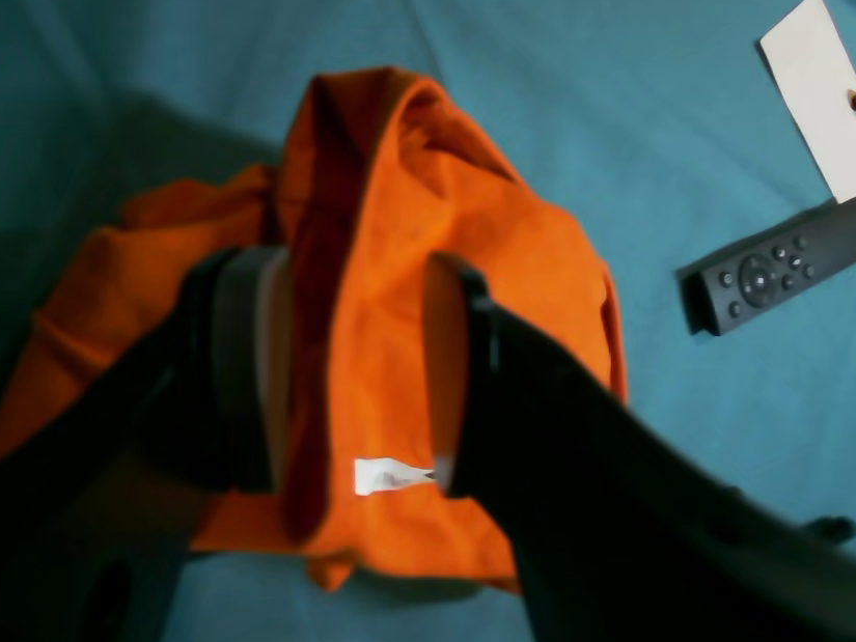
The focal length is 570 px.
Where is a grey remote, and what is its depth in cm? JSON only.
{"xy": [794, 255], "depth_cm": 32.7}
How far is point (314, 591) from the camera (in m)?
0.225
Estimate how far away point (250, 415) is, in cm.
8.4
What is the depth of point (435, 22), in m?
0.250
